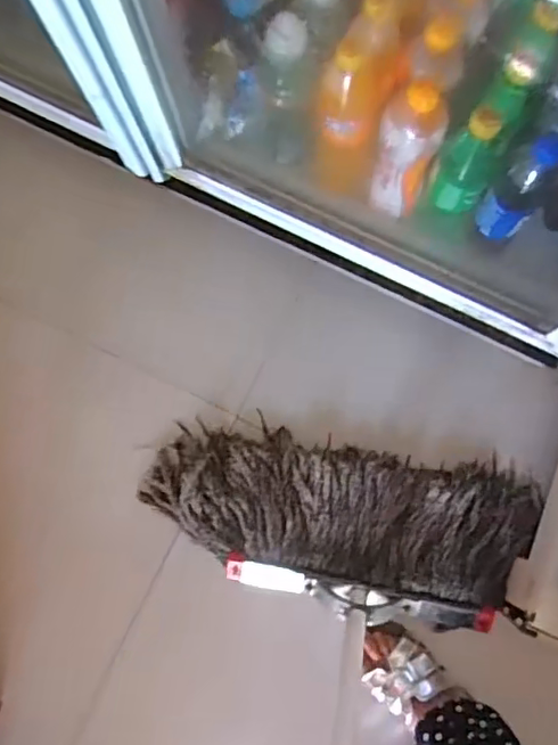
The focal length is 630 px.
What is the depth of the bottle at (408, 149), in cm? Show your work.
Opposite edges: (431, 81), (376, 209)
Real size ≈ 15.5 cm
Apparent size = √((431 - 376)² + (209 - 81)²) = 139 px
Distance = focal length × real size / apparent size = 630 × 15.5 / 139 = 70.3 cm
